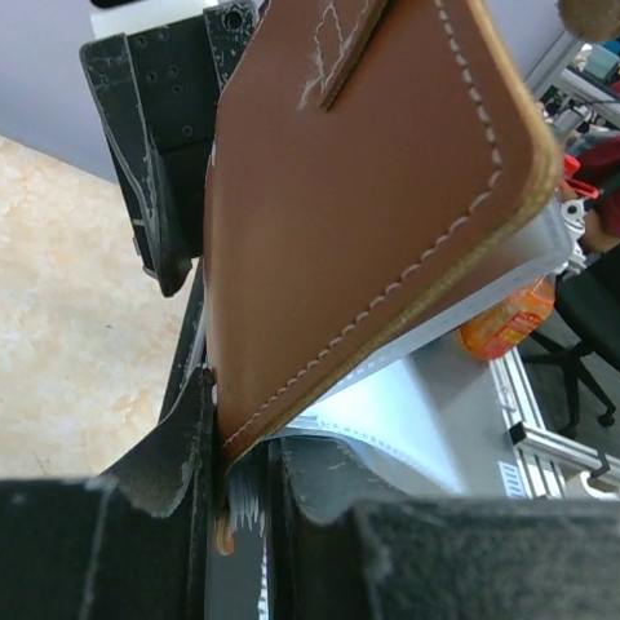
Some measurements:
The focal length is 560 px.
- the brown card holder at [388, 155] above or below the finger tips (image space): above
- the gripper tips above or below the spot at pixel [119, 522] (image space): above
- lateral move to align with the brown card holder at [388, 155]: right by 20 millimetres
